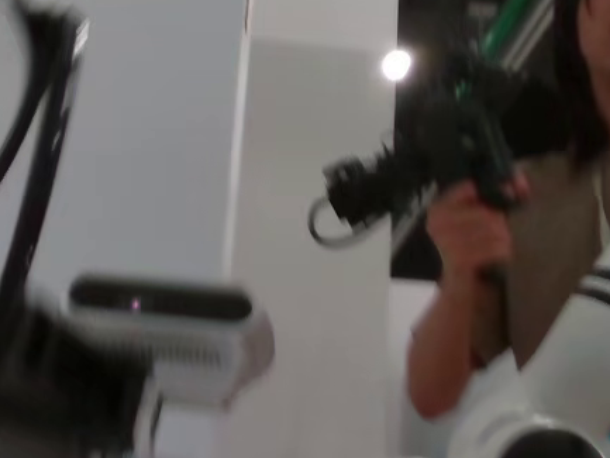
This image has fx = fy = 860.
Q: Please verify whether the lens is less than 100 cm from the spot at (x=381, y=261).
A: no
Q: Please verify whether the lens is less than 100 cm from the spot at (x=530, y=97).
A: no
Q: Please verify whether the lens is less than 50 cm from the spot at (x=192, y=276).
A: no
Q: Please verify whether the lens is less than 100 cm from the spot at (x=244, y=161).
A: no
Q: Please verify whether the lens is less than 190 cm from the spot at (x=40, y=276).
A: yes
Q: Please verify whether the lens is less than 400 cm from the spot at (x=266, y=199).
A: yes
